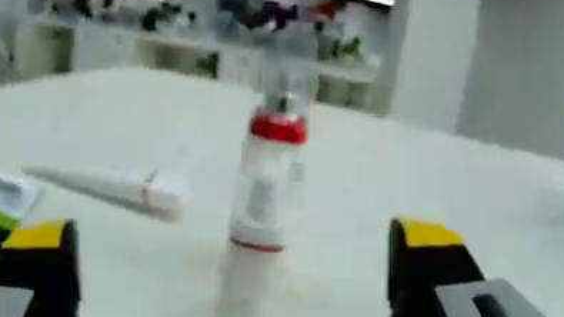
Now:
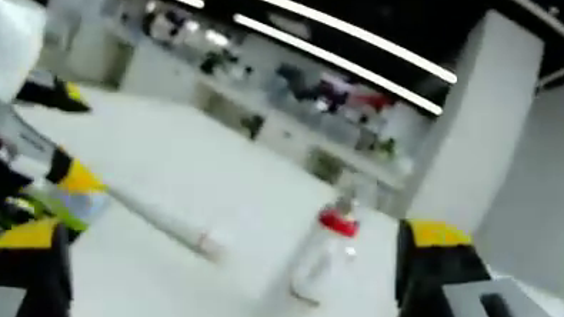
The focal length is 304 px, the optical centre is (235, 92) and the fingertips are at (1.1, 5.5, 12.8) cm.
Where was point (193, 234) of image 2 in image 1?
[135, 193]
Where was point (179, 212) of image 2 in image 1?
[115, 172]
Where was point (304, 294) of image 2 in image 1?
[249, 238]
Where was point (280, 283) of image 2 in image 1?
[229, 231]
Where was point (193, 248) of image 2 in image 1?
[143, 209]
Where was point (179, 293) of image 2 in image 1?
[129, 268]
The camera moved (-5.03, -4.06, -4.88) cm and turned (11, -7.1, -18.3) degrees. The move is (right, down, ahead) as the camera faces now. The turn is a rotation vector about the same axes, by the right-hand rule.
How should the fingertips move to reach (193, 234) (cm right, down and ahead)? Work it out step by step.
In image 1: (135, 193)
Lens distortion: too large to triangulate
Depth ≈ 30.8 cm
Right of the camera ≈ -4.7 cm
Down from the camera ≈ 15.8 cm
From the fingertips = (right, down, depth) - fingertips = (-4.7, 15.8, 30.8) - (1.1, 5.5, 12.8) = (-5.8, 10.3, 18.0) cm
If I closed now, would that point be between the fingertips? no
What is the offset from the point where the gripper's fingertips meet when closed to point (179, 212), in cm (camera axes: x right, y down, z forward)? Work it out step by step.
In image 1: (115, 172)
Lens distortion: too large to triangulate
Depth ≈ 32.9 cm
Right of the camera ≈ -6.6 cm
Down from the camera ≈ 13.9 cm
From the fingertips = (right, down, depth) - fingertips = (-6.6, 13.9, 32.9) - (1.1, 5.5, 12.8) = (-7.7, 8.4, 20.1) cm
If I closed now, would that point be between the fingertips? no
